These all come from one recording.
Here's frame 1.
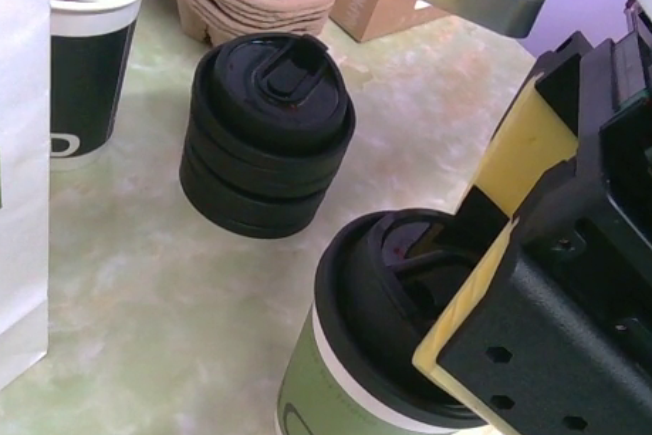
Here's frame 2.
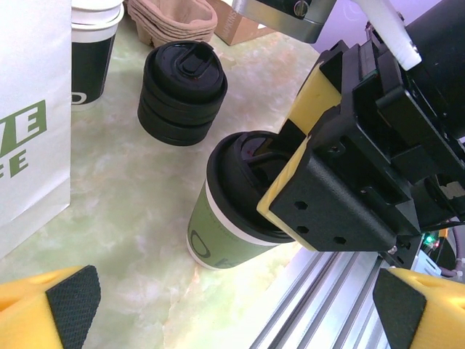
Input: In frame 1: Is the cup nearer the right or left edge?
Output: left
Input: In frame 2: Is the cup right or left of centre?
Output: left
